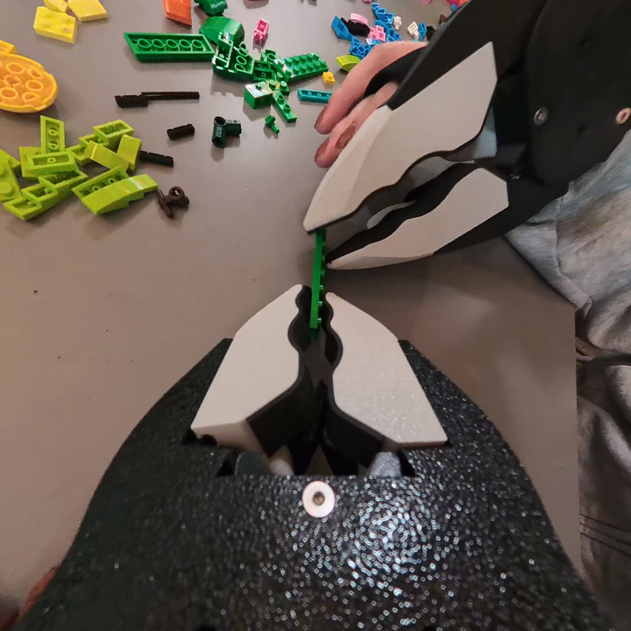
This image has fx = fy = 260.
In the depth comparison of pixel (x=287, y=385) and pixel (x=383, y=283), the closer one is pixel (x=287, y=385).
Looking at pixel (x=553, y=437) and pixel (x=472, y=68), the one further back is pixel (x=553, y=437).
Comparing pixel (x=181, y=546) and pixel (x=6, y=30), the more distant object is pixel (x=6, y=30).
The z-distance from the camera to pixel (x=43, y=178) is 12 cm.
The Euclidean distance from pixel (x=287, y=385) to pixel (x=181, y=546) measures 4 cm.
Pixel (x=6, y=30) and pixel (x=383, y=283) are 24 cm apart.
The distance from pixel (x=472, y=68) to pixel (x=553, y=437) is 22 cm.
